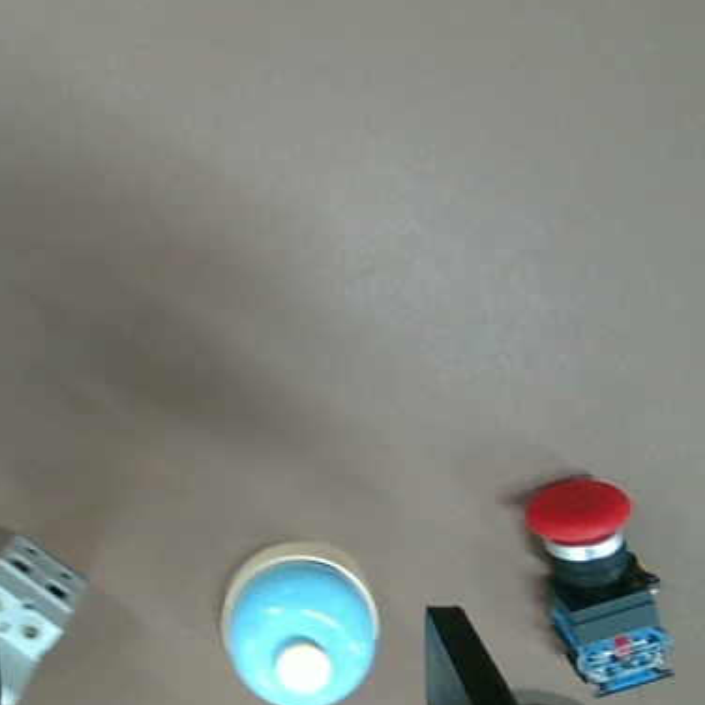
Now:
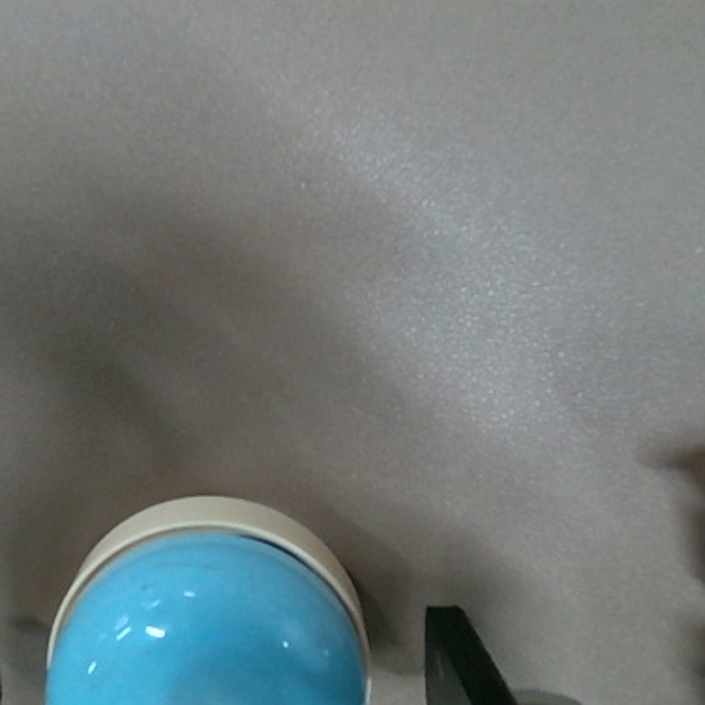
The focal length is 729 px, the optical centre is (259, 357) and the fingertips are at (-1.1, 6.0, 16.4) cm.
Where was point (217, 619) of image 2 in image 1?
[303, 600]
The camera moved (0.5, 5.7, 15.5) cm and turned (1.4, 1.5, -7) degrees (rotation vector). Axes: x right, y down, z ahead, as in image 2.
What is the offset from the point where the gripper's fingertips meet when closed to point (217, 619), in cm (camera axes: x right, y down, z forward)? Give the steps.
Match in image 1: (303, 600)
Lens distortion: small
Without the rotation = (303, 600) rotated by (-1.4, -1.5, 7) degrees = (253, 622)
Shift in x = 253 - 217 = 36 px
Pixels from centre = 253 - 259 = -6 px
Depth = (focal length × move right - pixels from centre × move ahead) / shift = (729 × 0.5 - (-6) × 15.5) / 36 = (364.5 - (-93)) / 36 = 457.5 / 36 = 12.7 cm
Right of the camera = (x - centre x) × depth / focal length = (217 - 259) × 12.7 / 729 = -0.7 cm
Down from the camera = (y - centre y) × depth / focal length = (619 - 357) × 12.7 / 729 = 4.6 cm
From the fingertips = (right, down, depth) - fingertips = (-0.7, 4.6, 12.7) - (-1.1, 6.0, 16.4) = (0.4, -1.4, -3.7) cm
If I closed now, would that point be between the fingertips? maybe
